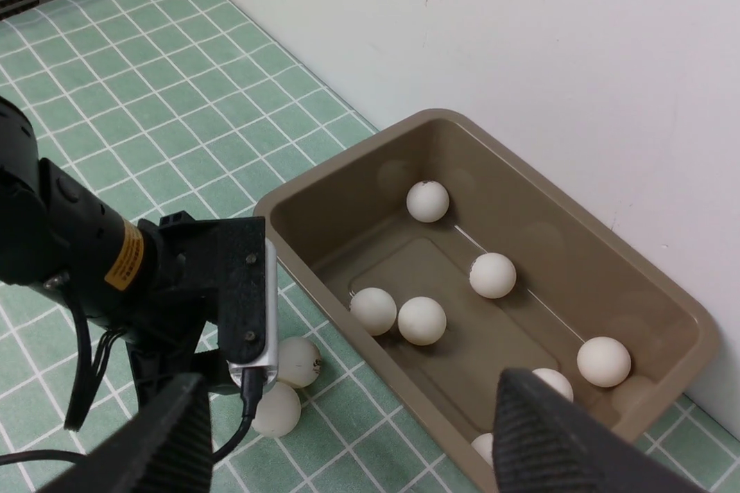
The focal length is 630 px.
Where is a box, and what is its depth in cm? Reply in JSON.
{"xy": [660, 292], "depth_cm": 47.9}
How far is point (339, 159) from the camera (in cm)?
55.1
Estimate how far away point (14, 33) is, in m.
0.77
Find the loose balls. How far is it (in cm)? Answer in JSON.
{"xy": [298, 362], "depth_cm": 50.6}
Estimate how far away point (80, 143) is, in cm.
66.5
